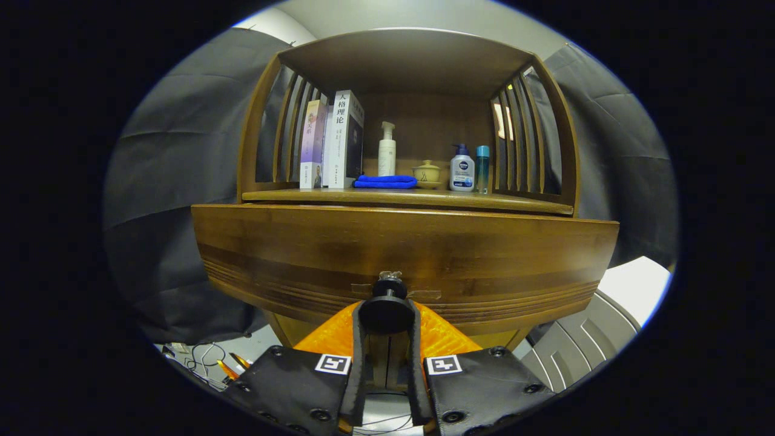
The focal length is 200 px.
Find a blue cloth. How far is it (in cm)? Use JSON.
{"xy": [389, 182], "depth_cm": 41.4}
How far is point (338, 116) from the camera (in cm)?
35.3
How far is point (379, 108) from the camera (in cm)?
51.5
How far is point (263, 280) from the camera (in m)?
0.17
